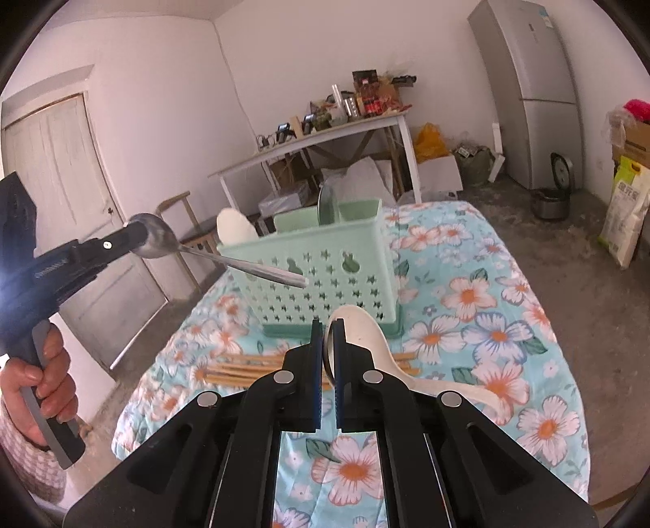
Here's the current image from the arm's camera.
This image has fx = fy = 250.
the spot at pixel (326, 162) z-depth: 2.14 m.
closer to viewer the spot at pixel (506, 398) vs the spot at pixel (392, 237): The spot at pixel (506, 398).
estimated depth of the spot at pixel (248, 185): 2.28 m.
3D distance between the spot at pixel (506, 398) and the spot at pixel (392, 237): 0.31 m.
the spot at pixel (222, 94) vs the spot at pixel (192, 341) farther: The spot at pixel (222, 94).
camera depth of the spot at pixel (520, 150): 1.37 m.
